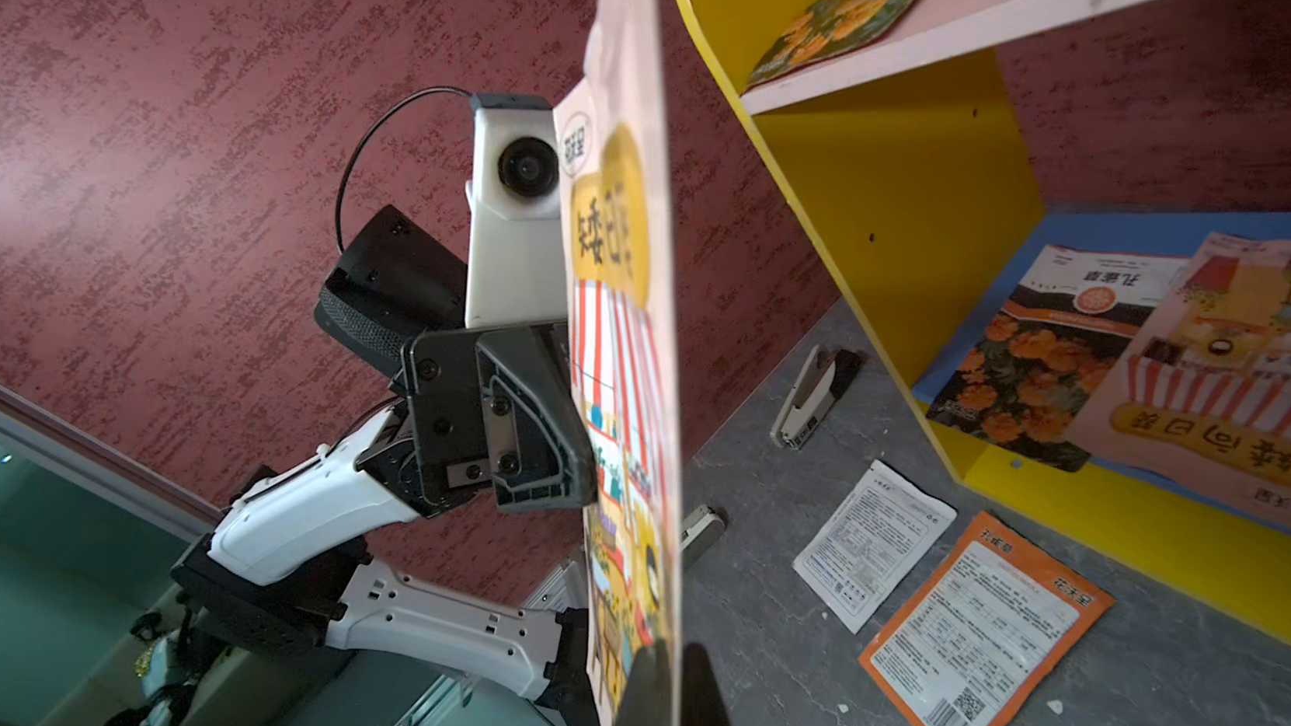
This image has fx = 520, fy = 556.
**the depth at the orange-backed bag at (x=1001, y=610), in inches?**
approx. 16.7 in

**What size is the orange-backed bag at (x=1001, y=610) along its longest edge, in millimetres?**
approx. 169 mm

